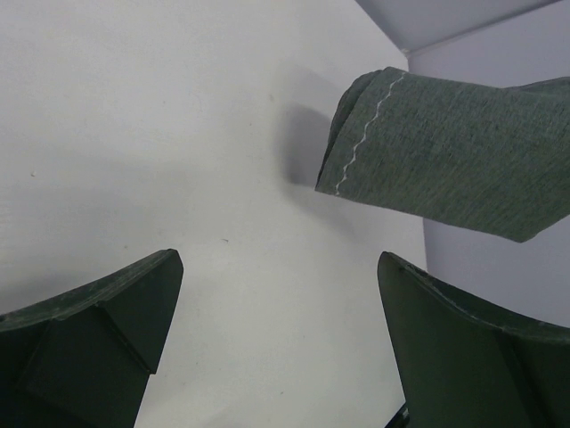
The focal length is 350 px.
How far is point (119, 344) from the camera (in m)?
0.098
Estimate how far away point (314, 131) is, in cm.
44.4
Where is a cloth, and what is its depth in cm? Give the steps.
Pixel: (464, 155)
Edge pixels: (441, 221), (449, 81)
Size in pixels = √((449 - 441)² + (221 - 81)²) = 140 px
True size ≈ 12.6 cm
Distance from the camera = focal length · true size / size in pixels = 350 · 12.6 / 140 = 31.5 cm
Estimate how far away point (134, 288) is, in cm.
10.6
